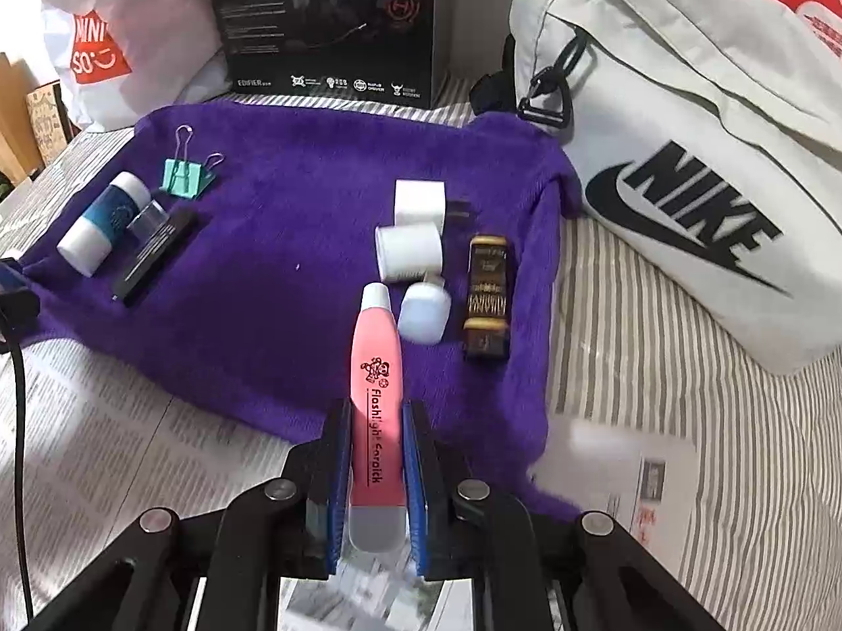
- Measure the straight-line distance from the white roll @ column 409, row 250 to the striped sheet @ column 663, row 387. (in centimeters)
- 16.3 centimeters
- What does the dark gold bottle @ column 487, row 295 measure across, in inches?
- 0.9 inches
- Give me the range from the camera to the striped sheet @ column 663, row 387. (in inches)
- 7.2 inches
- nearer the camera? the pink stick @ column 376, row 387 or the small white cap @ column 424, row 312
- the pink stick
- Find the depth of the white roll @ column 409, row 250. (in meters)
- 0.201 meters
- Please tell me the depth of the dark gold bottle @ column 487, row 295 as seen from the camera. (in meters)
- 0.202 meters
